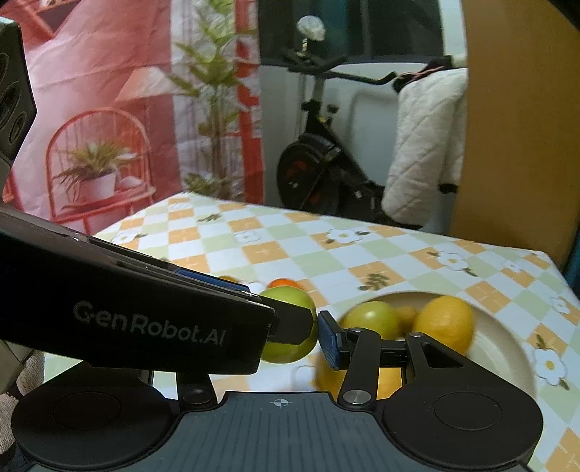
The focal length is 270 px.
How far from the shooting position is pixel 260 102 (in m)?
1.08

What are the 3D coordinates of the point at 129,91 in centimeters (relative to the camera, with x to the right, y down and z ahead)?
(-55.5, -52.1, 73.1)

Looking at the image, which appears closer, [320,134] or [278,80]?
[320,134]

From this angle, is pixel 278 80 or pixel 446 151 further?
pixel 278 80

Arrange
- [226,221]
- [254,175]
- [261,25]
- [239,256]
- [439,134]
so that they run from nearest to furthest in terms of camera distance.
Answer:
[239,256]
[226,221]
[439,134]
[254,175]
[261,25]

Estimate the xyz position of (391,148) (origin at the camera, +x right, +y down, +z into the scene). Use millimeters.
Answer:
(507, -444, 1245)

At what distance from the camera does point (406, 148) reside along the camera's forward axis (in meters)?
0.72

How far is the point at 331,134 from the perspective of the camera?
1176mm

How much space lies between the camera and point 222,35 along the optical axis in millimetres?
851

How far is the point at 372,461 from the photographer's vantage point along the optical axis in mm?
34

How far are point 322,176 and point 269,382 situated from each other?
114.4 cm

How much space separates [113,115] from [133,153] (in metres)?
0.17

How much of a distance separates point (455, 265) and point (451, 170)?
1.527ft

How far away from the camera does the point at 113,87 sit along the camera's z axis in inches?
27.01

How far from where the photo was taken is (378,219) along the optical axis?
107.4 centimetres

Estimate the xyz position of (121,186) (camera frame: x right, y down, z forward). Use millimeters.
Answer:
(-613, -191, 844)

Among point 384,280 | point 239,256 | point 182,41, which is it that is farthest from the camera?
point 182,41

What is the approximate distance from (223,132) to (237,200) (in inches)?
12.13

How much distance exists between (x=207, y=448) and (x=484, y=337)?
266 mm

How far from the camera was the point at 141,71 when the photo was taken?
0.73 meters

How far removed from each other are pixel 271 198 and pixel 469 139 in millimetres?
1274

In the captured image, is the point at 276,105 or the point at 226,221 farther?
the point at 276,105

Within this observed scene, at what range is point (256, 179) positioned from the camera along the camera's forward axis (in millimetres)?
1204
